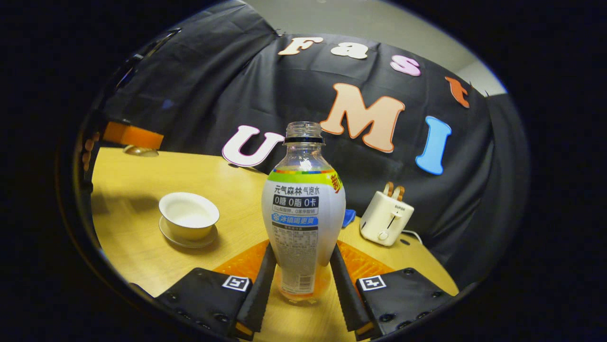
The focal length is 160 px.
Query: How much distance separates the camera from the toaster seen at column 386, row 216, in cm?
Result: 40.9 centimetres
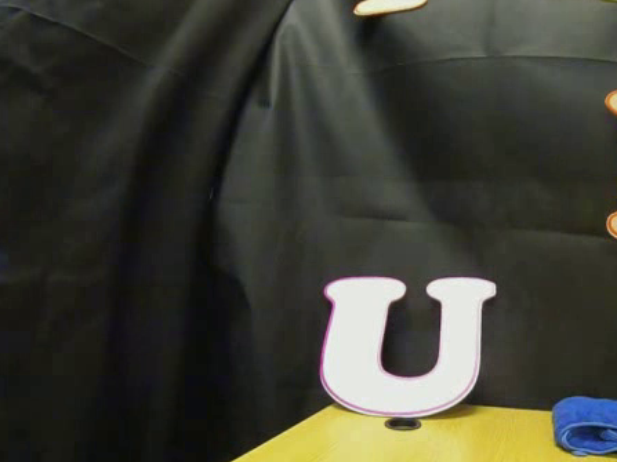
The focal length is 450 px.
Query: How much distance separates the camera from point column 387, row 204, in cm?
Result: 81.7 centimetres
